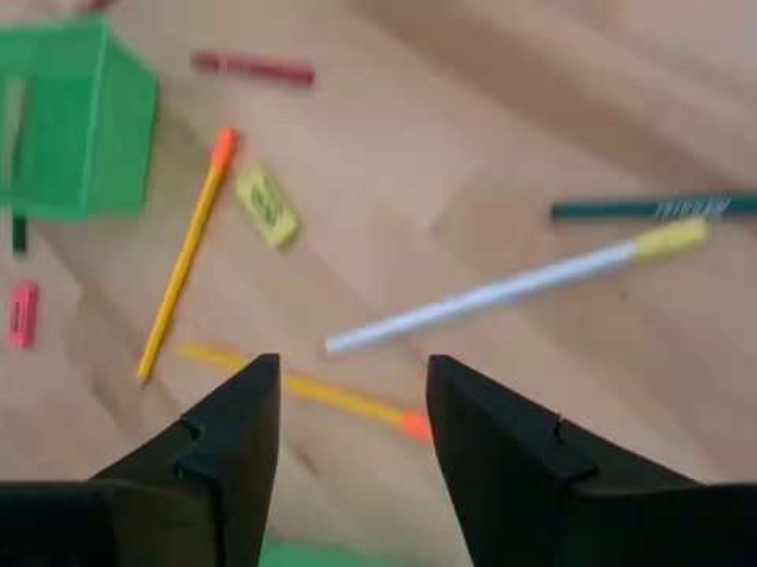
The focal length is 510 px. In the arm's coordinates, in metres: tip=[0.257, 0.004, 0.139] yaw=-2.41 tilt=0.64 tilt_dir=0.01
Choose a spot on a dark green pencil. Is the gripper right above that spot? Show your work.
Dark green pencil: at (683, 205)
Spot straight below the gripper: (488, 340)
Offset right in the image ≈ 0.076 m
Offset up in the image ≈ 0.056 m
Image right, in the arm's axes = (cos(yaw), sin(yaw)) = (cos(-2.41), sin(-2.41)) = (-0.744, -0.668)
Image up, in the arm's axes = (-sin(yaw), cos(yaw)) = (0.668, -0.744)
Move = offset right × image right + offset up × image up = 0.076 × (-0.744, -0.668) + 0.056 × (0.668, -0.744) = (-0.019, -0.092) m
Goal = tip + move = (0.257, 0.004) + (-0.019, -0.092) = (0.238, -0.088) m
Distance to move = √((-0.019)² + (-0.092)²) = 0.094 m
Lined up (within 0.02 m)? 0.094 ≥ 0.02, so no
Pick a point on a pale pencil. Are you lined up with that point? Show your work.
Pale pencil: at (513, 289)
Spot straight below the gripper: (488, 340)
Offset right in the image ≈ 0.012 m
Offset up in the image ≈ 0.024 m
Image right, in the arm's axes = (cos(yaw), sin(yaw)) = (cos(-2.41), sin(-2.41)) = (-0.744, -0.668)
Image up, in the arm's axes = (-sin(yaw), cos(yaw)) = (0.668, -0.744)
Move = offset right × image right + offset up × image up = 0.012 × (-0.744, -0.668) + 0.024 × (0.668, -0.744) = (0.007, -0.026) m
Goal = tip + move = (0.257, 0.004) + (0.007, -0.026) = (0.264, -0.022) m
Distance to move = √(0.007² + (-0.026)²) = 0.027 m
Lined up (within 0.02 m)? 0.027 ≥ 0.02, so no
